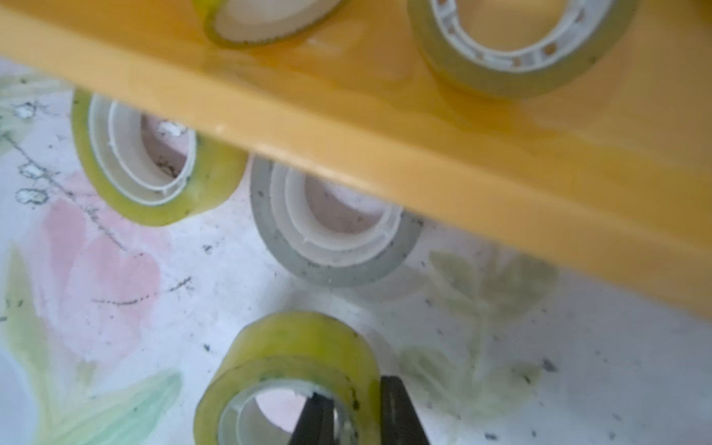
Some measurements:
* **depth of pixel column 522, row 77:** 7.4 centimetres
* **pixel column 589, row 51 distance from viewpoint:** 6.9 centimetres
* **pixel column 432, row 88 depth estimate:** 9.1 centimetres
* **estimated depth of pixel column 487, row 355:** 10.7 centimetres
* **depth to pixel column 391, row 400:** 8.5 centimetres
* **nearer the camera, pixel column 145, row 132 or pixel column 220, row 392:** pixel column 220, row 392
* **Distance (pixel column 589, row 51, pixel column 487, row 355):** 8.0 centimetres
